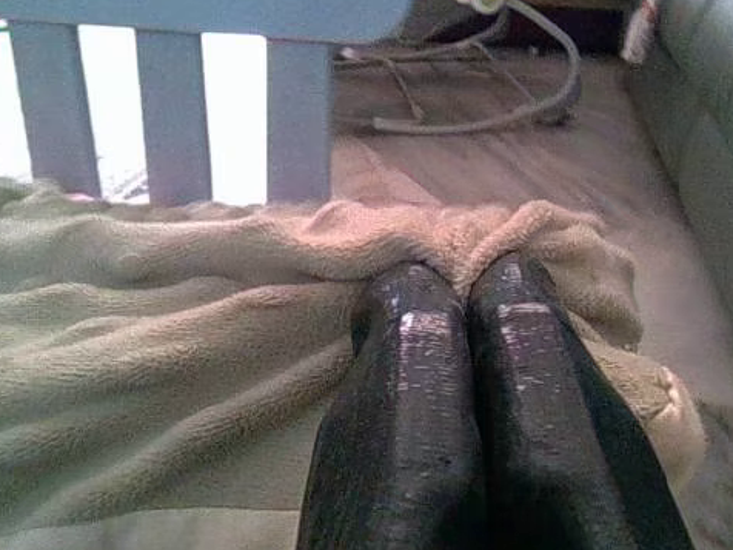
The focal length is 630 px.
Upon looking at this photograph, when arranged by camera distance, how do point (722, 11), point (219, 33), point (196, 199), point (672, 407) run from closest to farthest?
point (672, 407), point (219, 33), point (196, 199), point (722, 11)

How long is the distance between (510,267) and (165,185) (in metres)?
0.427

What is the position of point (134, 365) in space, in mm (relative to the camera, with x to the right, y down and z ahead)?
(-40, 16, 114)

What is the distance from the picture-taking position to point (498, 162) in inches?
47.41

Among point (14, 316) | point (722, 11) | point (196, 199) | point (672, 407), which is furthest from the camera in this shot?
point (722, 11)

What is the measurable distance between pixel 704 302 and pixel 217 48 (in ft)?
2.509

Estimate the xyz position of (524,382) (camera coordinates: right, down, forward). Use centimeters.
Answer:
(1.6, 1.1, 6.4)

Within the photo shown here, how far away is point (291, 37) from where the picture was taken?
418 mm

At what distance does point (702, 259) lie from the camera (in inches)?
37.57

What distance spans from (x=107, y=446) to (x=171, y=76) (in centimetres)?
37.7

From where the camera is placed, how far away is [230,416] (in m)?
0.109

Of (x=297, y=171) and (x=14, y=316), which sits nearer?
(x=14, y=316)

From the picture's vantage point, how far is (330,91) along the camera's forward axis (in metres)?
0.437

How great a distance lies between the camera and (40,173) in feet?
1.608

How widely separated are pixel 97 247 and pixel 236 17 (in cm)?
31.1

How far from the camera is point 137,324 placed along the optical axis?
124 millimetres

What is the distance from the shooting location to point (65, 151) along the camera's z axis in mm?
478

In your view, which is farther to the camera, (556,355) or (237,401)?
(237,401)

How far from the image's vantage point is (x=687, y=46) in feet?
2.859

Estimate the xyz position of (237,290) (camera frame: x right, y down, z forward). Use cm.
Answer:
(-2.5, 0.3, 12.5)

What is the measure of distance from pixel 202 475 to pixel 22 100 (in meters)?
0.444

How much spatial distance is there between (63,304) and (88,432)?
1.67 inches

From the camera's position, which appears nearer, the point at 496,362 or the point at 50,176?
the point at 496,362
